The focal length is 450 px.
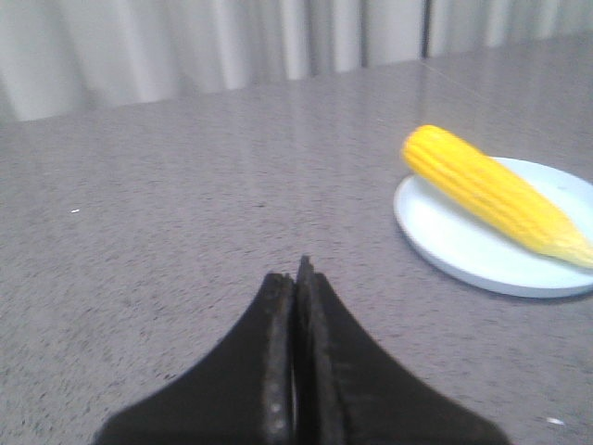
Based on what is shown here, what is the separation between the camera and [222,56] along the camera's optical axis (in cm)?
71.0

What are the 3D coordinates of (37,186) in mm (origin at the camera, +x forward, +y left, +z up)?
(510, 289, 17)

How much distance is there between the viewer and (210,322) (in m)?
0.331

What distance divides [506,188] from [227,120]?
0.387m

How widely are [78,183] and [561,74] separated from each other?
68.1cm

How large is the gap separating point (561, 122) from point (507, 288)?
1.076 feet

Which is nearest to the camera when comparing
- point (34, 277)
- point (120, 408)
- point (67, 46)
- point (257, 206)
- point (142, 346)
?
point (120, 408)

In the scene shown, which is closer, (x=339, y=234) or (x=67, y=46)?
(x=339, y=234)

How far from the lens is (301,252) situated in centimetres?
38.7

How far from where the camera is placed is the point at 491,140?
1.745 ft

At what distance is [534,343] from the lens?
0.299 meters

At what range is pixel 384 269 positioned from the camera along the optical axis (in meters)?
0.364

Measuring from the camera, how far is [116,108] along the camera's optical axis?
68.8 cm

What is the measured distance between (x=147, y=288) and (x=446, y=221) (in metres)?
0.259

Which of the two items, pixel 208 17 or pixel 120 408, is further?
pixel 208 17

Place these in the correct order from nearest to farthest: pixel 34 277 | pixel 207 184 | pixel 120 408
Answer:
pixel 120 408 → pixel 34 277 → pixel 207 184

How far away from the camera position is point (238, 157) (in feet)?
1.761

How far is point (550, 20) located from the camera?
834 millimetres

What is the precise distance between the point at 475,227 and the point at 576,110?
30.4 cm

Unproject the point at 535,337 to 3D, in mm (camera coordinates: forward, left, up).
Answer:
(302, -157, -90)

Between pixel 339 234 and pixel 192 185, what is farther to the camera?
pixel 192 185

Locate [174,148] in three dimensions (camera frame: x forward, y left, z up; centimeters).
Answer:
(56.6, 15.2, 6.6)

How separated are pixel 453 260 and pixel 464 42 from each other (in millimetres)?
600
